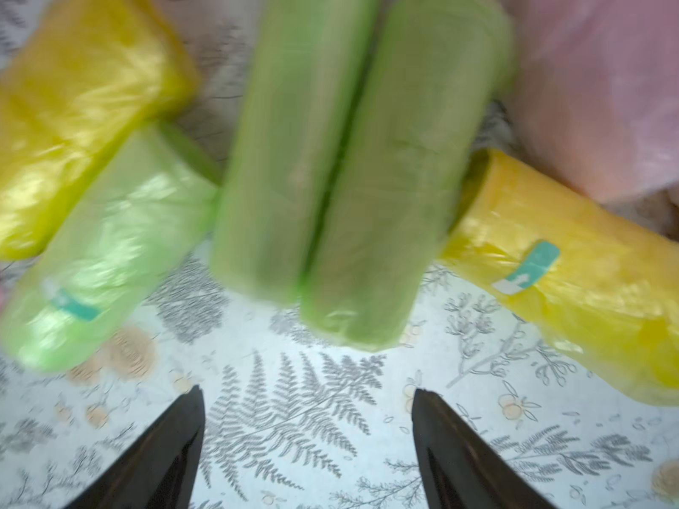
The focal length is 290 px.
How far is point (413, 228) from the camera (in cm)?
12.5
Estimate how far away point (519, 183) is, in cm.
12.3
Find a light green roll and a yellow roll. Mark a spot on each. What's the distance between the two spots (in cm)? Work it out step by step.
Light green roll: pixel (142, 216), depth ~ 13.7 cm
Yellow roll: pixel (623, 303), depth ~ 12.2 cm
Gap across the image ~ 21.8 cm
Depth gap = 13.7 - 12.2 = 1.5 cm
Total distance = sqrt(gap across the image**2 + depth gap**2) = sqrt(21.8**2 + 1.5**2) = 21.9 cm
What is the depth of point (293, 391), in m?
0.192
